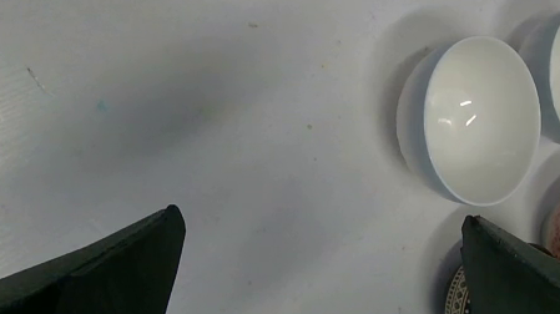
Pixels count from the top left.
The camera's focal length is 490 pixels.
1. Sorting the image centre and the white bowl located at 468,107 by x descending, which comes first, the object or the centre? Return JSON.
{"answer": "the object"}
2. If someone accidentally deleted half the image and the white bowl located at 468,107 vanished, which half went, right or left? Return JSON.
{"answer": "right"}
